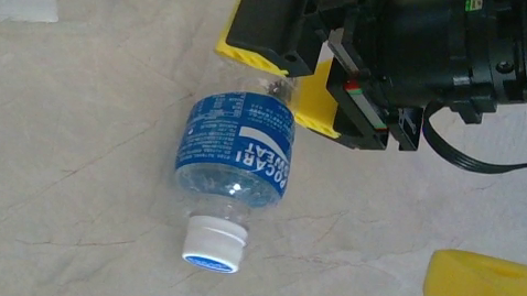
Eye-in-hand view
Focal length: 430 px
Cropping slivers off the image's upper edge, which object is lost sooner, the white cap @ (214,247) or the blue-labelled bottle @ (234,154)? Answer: the blue-labelled bottle
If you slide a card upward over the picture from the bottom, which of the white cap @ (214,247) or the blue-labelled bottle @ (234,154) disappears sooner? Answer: the white cap
